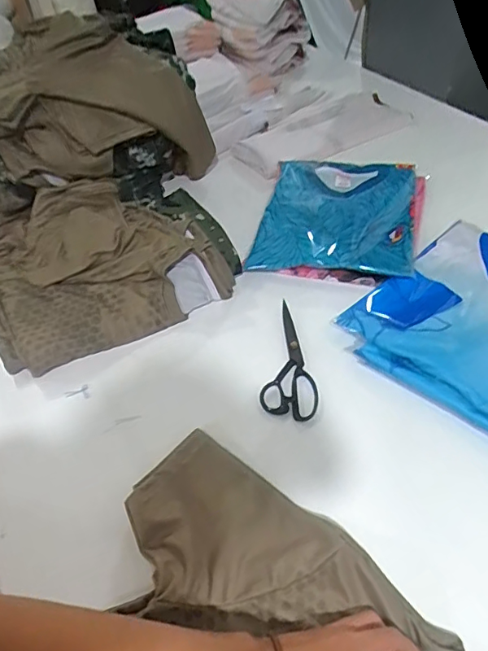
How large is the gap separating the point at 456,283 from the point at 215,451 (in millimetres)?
434

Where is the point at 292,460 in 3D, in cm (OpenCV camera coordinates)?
(6.3, 17.4, 66.0)

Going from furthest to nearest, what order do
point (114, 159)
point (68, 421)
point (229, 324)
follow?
1. point (114, 159)
2. point (229, 324)
3. point (68, 421)

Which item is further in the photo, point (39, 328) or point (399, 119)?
point (399, 119)

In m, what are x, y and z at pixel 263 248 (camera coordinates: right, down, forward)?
(0.035, -0.133, 0.886)

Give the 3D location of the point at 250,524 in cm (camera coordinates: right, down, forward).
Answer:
(0.8, 22.8, 58.4)

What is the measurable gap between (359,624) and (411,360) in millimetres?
338

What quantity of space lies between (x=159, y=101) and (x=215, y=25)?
0.533 m

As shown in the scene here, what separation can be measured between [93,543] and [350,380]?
1.254ft

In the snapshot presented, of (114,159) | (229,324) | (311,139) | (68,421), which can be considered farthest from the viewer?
(311,139)

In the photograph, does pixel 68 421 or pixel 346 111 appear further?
pixel 346 111

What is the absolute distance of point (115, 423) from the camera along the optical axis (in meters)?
0.703

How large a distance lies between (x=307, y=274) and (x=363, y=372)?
0.690 feet

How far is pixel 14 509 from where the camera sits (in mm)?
632

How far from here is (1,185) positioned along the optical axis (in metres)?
0.931

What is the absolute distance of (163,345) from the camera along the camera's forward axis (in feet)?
2.587

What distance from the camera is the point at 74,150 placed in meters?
0.913

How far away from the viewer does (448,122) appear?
1.221 m

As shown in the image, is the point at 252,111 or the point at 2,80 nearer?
the point at 2,80

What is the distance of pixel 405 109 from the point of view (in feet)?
3.915

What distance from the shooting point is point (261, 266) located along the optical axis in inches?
34.33

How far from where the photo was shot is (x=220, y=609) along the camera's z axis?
51.7cm

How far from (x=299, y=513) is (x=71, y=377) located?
1.299 ft
